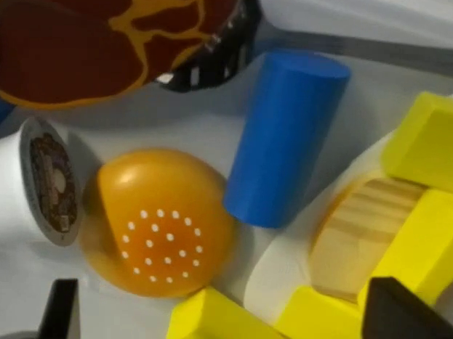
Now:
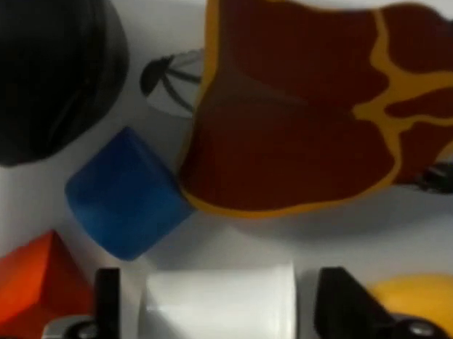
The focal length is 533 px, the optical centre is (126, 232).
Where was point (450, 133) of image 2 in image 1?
[179, 45]
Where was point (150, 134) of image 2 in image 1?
out of view
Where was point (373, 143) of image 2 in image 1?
[125, 50]
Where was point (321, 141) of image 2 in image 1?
[88, 46]
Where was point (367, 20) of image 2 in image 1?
out of view
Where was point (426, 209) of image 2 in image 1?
[189, 105]
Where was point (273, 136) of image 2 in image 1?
[53, 40]
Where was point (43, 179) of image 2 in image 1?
out of view
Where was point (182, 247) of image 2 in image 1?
[6, 132]
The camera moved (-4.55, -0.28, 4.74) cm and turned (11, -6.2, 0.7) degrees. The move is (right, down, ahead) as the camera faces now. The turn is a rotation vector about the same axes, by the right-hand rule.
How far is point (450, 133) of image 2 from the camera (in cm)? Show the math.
In image 1: (179, 45)
Lens distortion: small
Without the rotation = (179, 45) rotated by (-11, 6.2, -0.7) degrees = (233, 151)
Shift in x = 233 - 450 = -217 px
Pixels from centre = 233 - 126 = 107 px
Depth = (focal length * move right - pixels from centre * move ahead) / shift = (533 * (-4.55) - 107 * 4.74) / (-217) = (-2425.15 - 507.18) / (-217) = -2932.33 / (-217) = 13.5 cm
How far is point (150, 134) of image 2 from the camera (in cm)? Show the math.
In image 1: out of view, so can't triangulate
Depth ~ 17.1 cm
